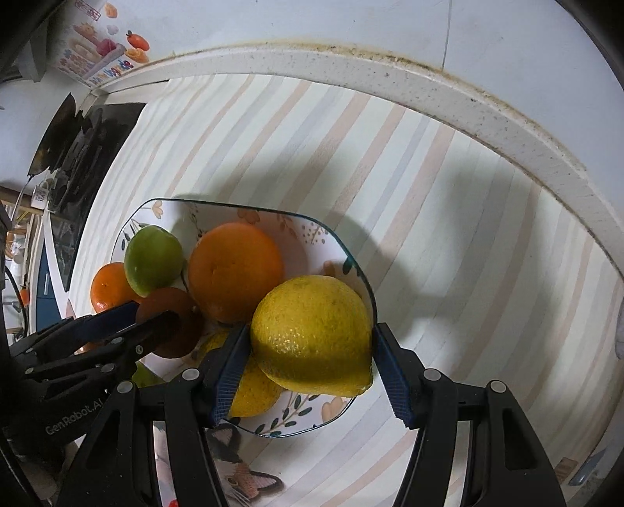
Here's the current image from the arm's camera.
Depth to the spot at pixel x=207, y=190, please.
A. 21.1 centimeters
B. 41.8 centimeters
A. 21.1 centimeters
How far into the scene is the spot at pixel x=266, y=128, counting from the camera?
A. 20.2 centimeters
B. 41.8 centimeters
A. 20.2 centimeters
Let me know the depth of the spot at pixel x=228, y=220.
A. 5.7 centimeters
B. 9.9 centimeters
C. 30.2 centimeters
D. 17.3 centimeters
D. 17.3 centimeters
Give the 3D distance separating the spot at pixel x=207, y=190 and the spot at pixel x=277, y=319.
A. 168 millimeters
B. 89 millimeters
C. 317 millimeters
A. 168 millimeters
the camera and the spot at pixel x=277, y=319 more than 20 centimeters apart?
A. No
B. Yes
A. No
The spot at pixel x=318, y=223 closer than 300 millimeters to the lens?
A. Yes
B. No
A. Yes
